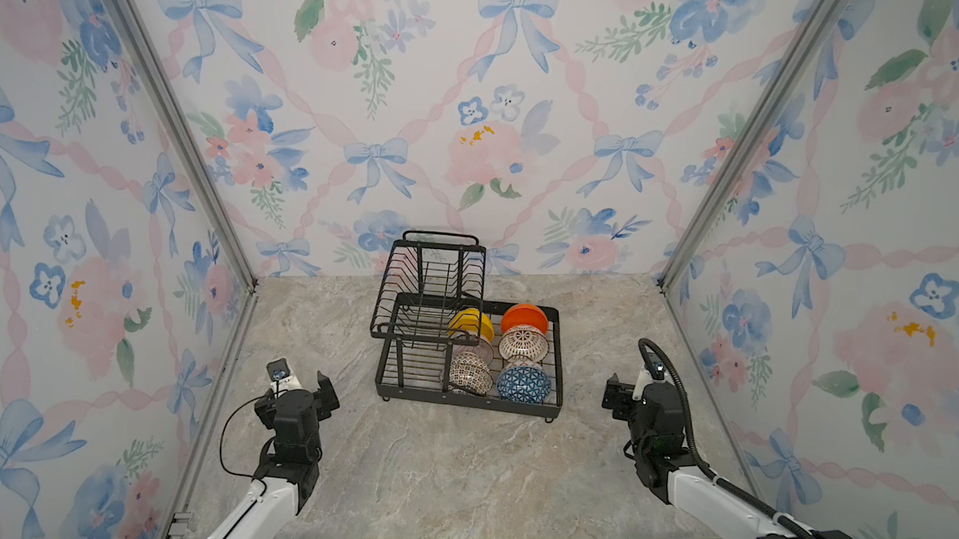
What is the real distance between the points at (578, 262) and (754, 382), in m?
0.498
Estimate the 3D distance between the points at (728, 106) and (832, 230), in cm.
32.0
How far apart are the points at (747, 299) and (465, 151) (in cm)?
70.6
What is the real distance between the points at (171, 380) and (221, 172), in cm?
48.0
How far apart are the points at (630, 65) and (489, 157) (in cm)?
31.9
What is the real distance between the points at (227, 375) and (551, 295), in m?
0.862
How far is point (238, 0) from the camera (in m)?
0.763
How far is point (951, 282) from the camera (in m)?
0.573
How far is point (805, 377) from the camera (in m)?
0.809
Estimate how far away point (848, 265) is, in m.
0.733
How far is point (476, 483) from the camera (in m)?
0.873
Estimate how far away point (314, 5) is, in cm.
76.9
